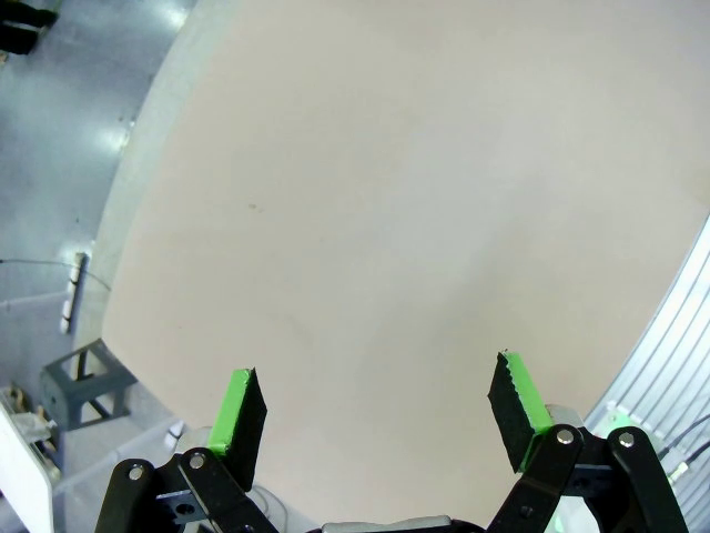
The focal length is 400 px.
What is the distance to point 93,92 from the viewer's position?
1670 mm

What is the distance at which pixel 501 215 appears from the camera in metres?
0.370

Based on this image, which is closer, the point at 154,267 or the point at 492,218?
the point at 492,218

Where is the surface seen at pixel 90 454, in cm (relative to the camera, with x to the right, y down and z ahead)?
(-171.1, 117.9, 202.1)

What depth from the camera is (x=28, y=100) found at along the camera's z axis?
6.290 feet

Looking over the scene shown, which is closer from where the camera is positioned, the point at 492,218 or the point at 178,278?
the point at 492,218

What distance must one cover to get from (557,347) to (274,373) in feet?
1.039

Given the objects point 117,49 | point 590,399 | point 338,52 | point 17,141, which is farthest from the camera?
point 17,141

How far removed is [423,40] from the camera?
1.222 ft

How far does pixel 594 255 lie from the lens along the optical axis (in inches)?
13.61

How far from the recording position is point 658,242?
0.323 m

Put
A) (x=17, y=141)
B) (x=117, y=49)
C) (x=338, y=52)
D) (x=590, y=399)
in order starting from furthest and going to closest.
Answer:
(x=17, y=141) > (x=117, y=49) > (x=338, y=52) > (x=590, y=399)

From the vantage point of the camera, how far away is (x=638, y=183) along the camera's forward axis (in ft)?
1.061

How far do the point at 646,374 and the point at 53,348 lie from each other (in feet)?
9.104

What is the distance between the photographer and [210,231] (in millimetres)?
470

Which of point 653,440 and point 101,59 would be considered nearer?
point 653,440

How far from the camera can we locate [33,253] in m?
1.958

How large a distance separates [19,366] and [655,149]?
11.565 ft

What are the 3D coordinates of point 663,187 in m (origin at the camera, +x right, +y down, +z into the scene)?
(0.311, -0.086, 0.315)

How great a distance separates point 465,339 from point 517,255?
0.321 ft

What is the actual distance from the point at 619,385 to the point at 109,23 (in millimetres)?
2568

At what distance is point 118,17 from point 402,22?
2107 millimetres

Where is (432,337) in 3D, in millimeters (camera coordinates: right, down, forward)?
(79, 66, 402)
